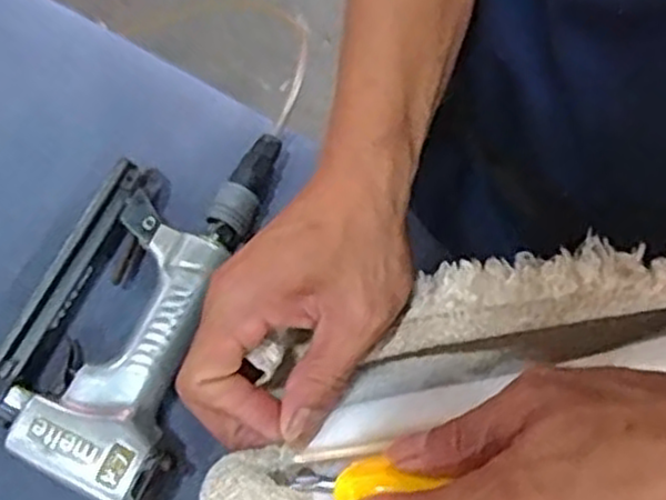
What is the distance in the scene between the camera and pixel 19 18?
59.9 cm

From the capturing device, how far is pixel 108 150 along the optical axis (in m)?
0.557

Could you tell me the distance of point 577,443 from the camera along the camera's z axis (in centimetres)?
24.6

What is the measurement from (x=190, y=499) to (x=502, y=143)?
0.907 feet

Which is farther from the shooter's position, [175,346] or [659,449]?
[175,346]

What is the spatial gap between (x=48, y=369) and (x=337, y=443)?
0.790ft

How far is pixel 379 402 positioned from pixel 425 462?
54mm

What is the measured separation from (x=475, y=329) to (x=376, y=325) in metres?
0.046

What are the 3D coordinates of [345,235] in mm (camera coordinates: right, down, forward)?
(5, -6, 329)

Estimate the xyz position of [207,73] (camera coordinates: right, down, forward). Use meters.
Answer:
(-0.222, -0.306, 1.432)

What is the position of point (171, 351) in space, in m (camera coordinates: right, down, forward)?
(-0.098, 0.062, 0.484)

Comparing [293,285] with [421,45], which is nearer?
[293,285]

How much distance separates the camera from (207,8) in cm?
148.6

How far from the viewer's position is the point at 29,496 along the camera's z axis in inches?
18.84

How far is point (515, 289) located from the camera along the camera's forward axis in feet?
1.091

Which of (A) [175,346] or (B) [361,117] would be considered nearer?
(B) [361,117]

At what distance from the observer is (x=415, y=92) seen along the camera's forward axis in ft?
1.159

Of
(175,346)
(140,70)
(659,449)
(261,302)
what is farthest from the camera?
(140,70)

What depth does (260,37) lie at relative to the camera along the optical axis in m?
1.481

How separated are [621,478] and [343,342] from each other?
0.121m

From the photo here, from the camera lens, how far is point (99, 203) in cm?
51.5

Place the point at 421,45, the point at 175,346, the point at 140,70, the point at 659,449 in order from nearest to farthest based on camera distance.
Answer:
the point at 659,449
the point at 421,45
the point at 175,346
the point at 140,70

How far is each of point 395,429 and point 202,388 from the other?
3.19 inches
